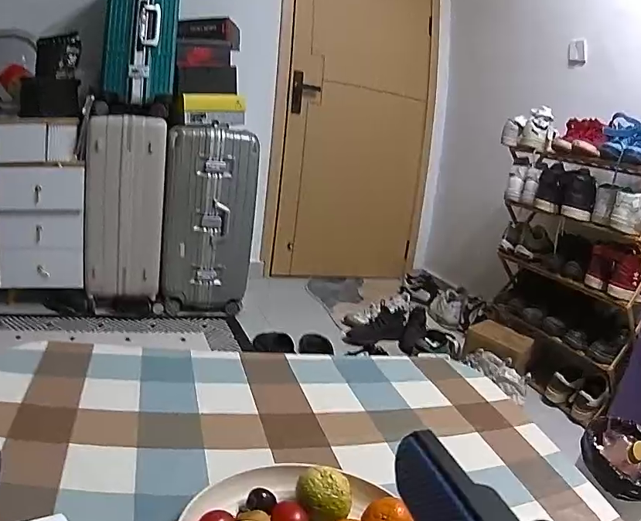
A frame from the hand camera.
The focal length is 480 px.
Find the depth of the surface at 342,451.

46.8 cm

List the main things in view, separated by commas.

table, fruit plate, suitcases, drawers, door, shoes, shoe rack

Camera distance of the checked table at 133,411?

46.1 cm

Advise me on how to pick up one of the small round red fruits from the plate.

Grip gently to avoid bruising it.

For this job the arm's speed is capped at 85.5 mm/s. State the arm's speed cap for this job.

The arm's speed is capped at 85.5 mm/s.

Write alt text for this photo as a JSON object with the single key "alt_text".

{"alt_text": "A checked table with a plate of fruit, in front of a closed door, stacked suitcases and a full shoe rack."}

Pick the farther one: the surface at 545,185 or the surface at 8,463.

the surface at 545,185

